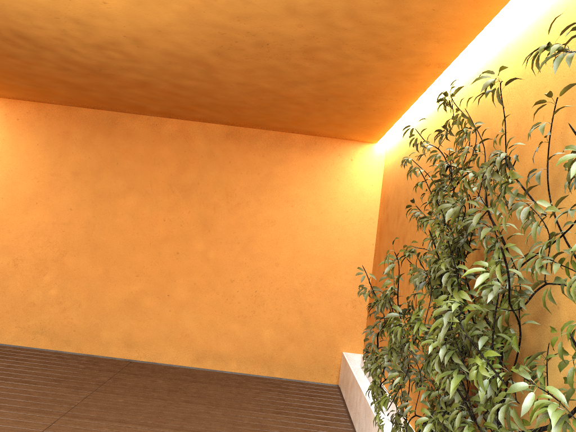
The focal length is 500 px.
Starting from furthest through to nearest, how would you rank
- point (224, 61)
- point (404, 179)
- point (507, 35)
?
point (404, 179) → point (224, 61) → point (507, 35)

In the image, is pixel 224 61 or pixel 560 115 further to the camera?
pixel 224 61

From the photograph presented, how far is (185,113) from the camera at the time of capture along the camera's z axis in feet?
19.2

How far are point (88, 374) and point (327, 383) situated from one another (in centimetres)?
273

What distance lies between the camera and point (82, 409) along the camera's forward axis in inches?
169

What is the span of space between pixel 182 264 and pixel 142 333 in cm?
97

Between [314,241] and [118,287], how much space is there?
2468 millimetres

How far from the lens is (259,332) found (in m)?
6.10

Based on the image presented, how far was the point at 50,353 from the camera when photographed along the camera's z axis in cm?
587

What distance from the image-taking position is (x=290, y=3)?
2828mm

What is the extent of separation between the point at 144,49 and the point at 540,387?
349 centimetres

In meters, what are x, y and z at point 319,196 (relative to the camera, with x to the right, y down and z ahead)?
(0.39, -0.25, 6.18)

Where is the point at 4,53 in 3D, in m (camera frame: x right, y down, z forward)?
(-2.50, -1.43, 4.39)

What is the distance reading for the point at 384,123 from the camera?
5203 millimetres

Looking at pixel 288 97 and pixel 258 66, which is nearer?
pixel 258 66

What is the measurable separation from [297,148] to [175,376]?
304 cm

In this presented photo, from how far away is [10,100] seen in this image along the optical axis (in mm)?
6224

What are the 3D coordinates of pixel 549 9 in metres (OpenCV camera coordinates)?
(1.23, -0.97, 2.34)

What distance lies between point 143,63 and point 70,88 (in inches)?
62.3

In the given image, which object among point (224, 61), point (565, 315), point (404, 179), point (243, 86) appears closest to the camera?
point (565, 315)

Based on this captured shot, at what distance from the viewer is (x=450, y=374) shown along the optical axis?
5.82ft

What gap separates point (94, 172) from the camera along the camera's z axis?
618cm

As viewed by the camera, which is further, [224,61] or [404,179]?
[404,179]
